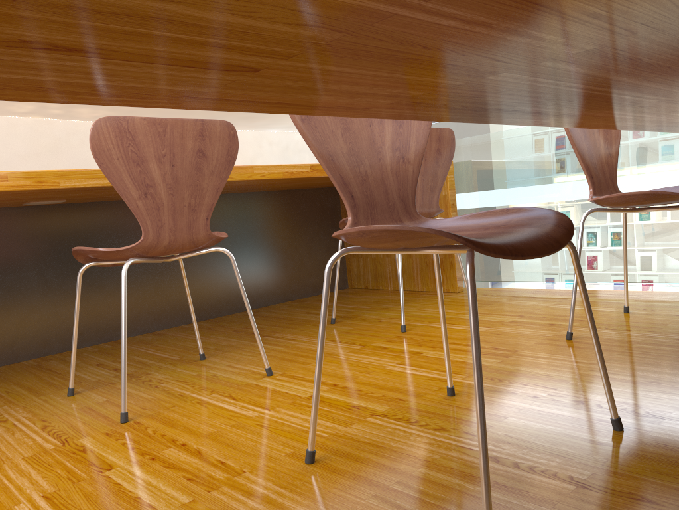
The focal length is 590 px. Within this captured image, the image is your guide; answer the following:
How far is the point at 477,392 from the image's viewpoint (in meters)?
0.78

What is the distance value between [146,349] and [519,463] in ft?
5.04

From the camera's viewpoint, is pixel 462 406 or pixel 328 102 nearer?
pixel 328 102

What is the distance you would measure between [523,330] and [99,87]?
1.59 metres

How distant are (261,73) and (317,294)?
8.48 feet

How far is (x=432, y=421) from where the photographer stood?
1.16 meters

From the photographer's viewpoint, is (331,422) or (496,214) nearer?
(496,214)

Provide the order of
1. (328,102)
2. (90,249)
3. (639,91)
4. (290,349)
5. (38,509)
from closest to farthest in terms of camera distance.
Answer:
(328,102)
(639,91)
(38,509)
(90,249)
(290,349)

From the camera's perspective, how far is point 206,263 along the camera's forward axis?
264 centimetres

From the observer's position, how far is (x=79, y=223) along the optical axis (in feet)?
7.43

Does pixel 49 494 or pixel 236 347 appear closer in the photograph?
pixel 49 494

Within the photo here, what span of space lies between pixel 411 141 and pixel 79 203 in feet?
5.18

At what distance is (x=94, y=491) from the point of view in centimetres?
100

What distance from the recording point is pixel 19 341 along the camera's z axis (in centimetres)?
212

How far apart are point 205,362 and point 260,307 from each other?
1.01 meters

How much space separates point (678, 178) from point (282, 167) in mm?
1448

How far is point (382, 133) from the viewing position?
3.73ft

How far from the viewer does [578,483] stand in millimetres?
862

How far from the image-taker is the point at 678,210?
2.17 metres

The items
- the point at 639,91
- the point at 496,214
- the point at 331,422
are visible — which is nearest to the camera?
the point at 639,91

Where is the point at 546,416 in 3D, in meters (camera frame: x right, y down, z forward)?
(0.40, 0.31, 1.13)

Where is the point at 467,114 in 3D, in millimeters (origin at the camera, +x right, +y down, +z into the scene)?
(197, -215, 902)

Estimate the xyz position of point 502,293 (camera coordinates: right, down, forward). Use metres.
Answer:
(0.72, 0.17, 2.58)
